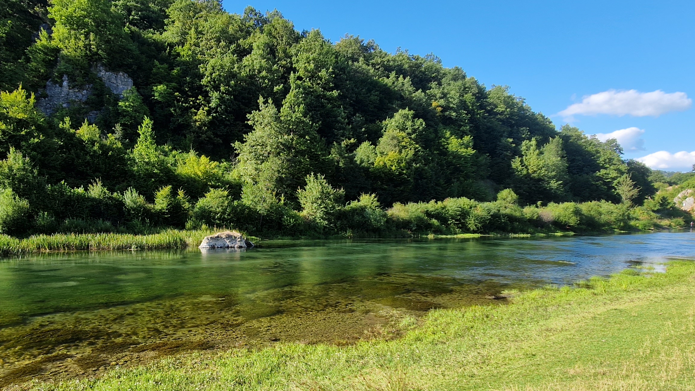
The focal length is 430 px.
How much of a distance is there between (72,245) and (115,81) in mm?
47892

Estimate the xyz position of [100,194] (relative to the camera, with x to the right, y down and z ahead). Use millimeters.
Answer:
(-25480, -204, 40141)

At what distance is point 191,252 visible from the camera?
3469cm

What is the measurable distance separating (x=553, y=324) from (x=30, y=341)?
46.2 feet

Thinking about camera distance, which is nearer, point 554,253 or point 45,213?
point 45,213

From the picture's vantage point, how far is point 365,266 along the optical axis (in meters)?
27.7

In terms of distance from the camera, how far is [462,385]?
777 cm

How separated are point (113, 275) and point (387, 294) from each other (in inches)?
546

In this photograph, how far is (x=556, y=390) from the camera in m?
6.72

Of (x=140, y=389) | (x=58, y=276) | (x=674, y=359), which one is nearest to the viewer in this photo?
(x=140, y=389)

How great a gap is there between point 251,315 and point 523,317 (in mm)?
8428

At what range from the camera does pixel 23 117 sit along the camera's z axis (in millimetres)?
44366

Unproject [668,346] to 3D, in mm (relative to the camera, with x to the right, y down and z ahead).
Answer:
(6266, 3141, 10088)

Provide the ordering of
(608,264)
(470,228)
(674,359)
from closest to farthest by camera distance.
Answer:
(674,359) → (608,264) → (470,228)

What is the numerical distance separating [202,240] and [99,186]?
12691 millimetres

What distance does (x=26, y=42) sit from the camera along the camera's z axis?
217 feet

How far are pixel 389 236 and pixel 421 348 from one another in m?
49.5

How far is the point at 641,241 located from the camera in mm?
61696

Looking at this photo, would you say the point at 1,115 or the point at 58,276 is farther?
the point at 1,115

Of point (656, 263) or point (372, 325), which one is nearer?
point (372, 325)

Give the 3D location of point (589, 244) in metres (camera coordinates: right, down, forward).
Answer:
(25.67, 5.82, 54.32)

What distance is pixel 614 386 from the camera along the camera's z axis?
7.01m

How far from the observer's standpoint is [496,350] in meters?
10.5
